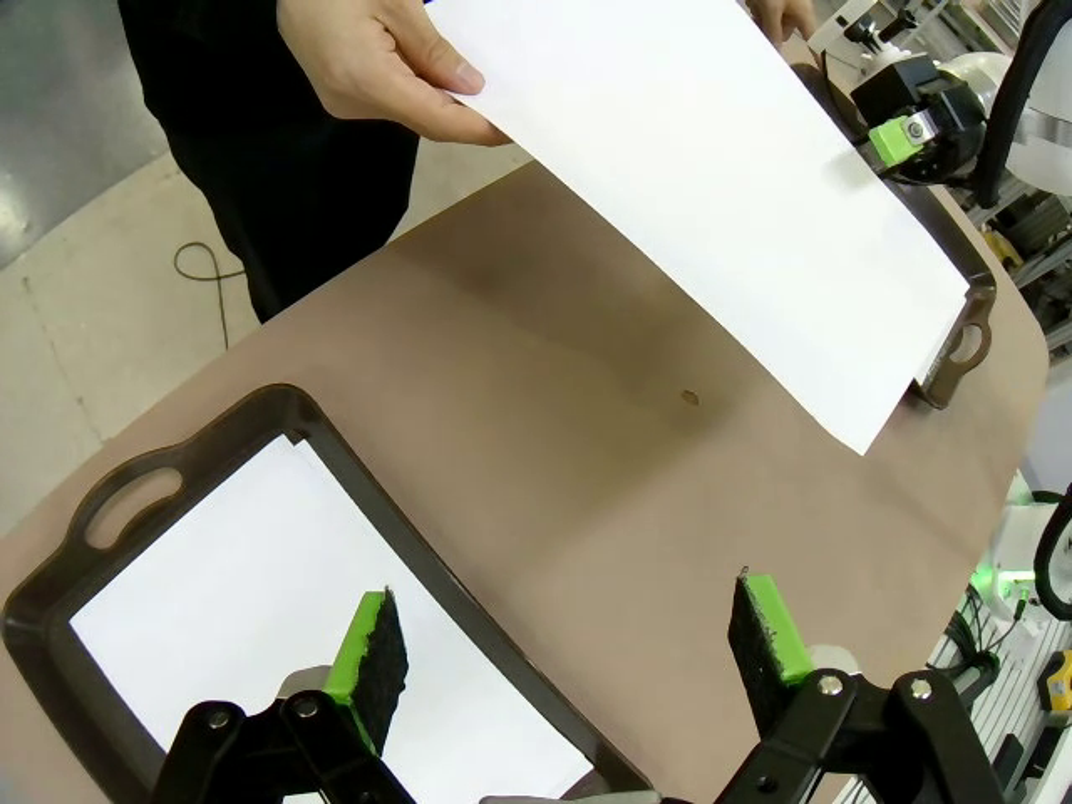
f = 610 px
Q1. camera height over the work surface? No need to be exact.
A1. 404 mm.

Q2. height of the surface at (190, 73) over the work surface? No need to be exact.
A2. 42 mm.

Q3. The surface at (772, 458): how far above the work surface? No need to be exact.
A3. 0 mm.

